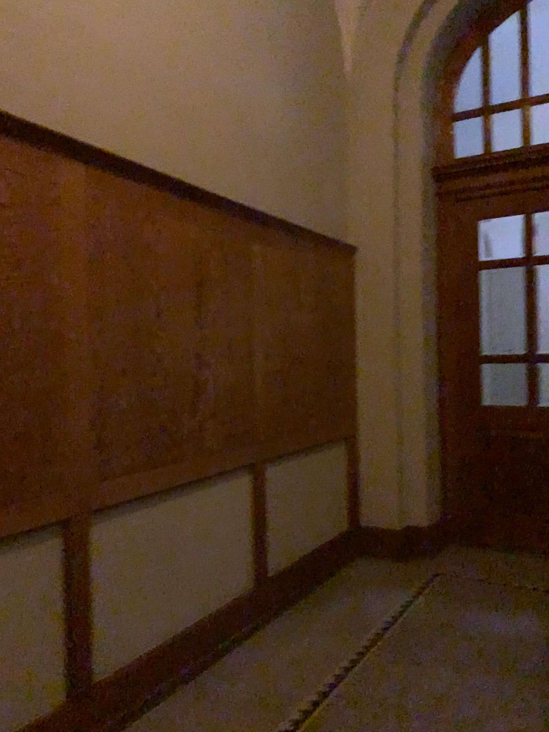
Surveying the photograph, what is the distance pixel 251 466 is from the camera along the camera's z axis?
3.37 m

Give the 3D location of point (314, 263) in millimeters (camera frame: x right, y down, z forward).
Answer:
(277, -638, 4086)

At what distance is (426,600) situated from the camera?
356 cm

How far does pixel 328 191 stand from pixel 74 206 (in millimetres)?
2406

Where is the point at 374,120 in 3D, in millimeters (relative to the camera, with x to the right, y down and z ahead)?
(736, -1729, 4422)

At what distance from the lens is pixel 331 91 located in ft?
14.2

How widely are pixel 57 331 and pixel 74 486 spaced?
0.57 meters

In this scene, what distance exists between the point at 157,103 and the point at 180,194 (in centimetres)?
41

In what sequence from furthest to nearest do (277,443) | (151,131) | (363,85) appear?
1. (363,85)
2. (277,443)
3. (151,131)

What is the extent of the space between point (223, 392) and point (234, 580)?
1006 mm

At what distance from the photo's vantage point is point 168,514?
2764 mm

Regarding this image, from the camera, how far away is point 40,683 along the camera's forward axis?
7.00 ft

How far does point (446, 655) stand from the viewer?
2.92 metres

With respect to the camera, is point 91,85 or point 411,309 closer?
point 91,85

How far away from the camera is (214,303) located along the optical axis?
3.06m

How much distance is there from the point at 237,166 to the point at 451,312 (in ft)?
7.07

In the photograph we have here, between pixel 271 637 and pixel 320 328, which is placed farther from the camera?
pixel 320 328

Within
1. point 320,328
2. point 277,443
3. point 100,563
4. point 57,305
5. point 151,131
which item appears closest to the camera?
point 57,305

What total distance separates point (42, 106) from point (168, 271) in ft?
2.74

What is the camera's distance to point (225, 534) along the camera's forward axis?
3.16 meters

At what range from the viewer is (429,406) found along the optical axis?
4.65 metres

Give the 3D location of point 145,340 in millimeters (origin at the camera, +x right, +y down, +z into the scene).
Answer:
(-544, -76, 2598)

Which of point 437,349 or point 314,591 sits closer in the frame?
point 314,591
